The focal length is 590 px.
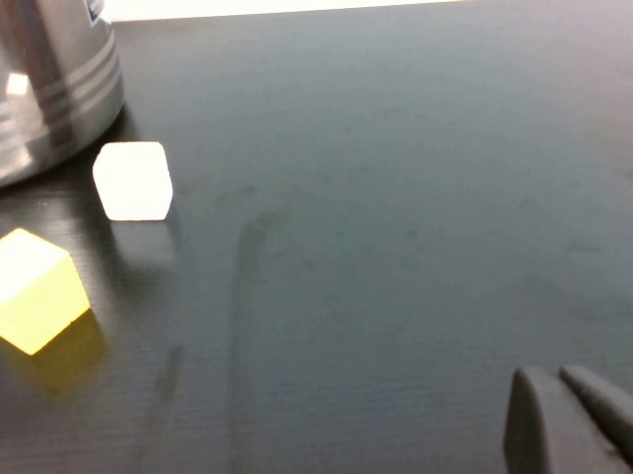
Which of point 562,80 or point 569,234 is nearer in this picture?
point 569,234

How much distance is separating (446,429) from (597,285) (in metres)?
0.12

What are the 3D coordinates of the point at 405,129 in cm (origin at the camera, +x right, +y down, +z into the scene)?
(6.5, -7.6, 39.8)

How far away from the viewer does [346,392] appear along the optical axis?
0.818 feet

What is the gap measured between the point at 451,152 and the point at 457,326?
0.14 meters

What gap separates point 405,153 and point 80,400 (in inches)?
9.36

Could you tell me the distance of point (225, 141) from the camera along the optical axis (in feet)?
1.25

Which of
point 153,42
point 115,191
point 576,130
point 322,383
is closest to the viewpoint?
point 322,383

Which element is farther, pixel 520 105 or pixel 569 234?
pixel 520 105

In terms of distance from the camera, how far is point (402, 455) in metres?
0.23

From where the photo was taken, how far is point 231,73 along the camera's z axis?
0.45 meters

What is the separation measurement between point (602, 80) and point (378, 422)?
1.169 ft

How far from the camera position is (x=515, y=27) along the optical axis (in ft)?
1.73

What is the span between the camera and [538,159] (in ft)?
1.25

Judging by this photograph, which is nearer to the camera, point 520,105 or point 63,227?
point 63,227

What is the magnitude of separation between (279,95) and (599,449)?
37.2 centimetres

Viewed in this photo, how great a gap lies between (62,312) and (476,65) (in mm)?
359

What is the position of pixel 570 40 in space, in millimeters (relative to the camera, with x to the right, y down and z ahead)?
(223, -173, 511)

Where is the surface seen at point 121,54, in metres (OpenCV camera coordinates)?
(-0.143, -0.145, 0.460)

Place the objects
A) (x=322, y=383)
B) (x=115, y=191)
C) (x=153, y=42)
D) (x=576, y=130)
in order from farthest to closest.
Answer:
(x=153, y=42) > (x=576, y=130) > (x=115, y=191) > (x=322, y=383)

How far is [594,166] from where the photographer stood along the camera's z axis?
0.38 metres

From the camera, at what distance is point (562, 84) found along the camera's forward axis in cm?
45.2

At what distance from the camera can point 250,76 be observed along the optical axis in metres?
0.44
